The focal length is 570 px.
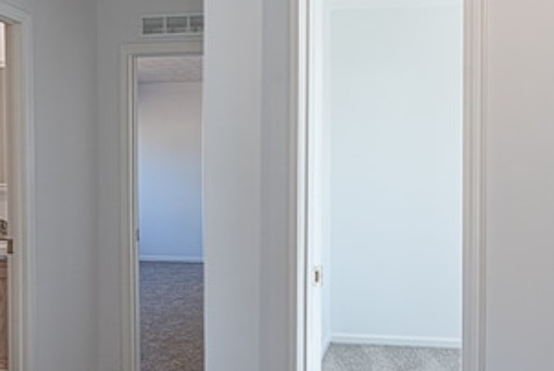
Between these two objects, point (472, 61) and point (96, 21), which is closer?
point (472, 61)

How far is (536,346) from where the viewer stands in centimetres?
118

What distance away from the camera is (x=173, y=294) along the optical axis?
7352 mm

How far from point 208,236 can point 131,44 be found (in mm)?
2019

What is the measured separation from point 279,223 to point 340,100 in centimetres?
277

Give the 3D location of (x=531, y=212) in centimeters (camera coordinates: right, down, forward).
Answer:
(56, 6, 120)

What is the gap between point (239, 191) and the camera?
2505mm

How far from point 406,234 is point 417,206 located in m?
0.25

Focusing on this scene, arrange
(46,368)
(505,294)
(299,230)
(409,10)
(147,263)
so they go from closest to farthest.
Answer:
(505,294) < (299,230) < (46,368) < (409,10) < (147,263)

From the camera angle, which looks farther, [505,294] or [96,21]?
[96,21]

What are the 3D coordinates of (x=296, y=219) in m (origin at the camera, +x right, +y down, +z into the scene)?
(0.08, 0.14, 2.24)

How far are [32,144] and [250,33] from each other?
1.59m

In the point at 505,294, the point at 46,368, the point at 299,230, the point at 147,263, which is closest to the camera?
the point at 505,294

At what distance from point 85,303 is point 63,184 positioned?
2.70ft

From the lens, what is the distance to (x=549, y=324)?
3.77ft

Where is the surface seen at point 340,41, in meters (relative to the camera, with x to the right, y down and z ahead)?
(0.56, -1.24, 4.91)

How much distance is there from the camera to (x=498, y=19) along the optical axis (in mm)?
1283

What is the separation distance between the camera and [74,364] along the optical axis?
376 cm

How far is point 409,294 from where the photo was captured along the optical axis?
4739mm

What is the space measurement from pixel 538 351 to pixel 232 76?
1.75 metres

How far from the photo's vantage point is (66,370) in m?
3.68

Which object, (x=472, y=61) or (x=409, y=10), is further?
(x=409, y=10)

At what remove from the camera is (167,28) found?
13.0 feet
